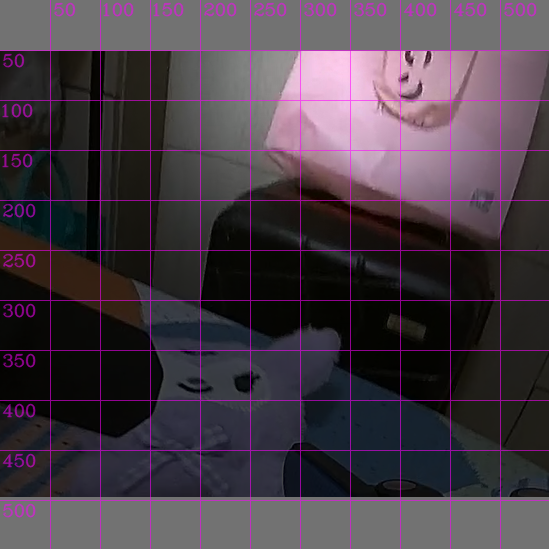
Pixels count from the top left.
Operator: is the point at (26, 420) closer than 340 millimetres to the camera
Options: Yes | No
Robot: Yes
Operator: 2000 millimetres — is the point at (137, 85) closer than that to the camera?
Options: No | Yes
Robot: Yes
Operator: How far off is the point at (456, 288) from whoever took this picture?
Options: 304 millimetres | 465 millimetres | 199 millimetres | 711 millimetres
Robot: 711 millimetres
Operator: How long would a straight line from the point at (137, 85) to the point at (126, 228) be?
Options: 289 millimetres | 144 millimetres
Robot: 289 millimetres
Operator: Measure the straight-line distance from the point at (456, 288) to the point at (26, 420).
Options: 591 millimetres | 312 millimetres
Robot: 591 millimetres
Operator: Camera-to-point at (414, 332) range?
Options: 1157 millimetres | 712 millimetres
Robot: 712 millimetres
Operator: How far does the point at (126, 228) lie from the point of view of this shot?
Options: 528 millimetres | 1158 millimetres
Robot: 1158 millimetres
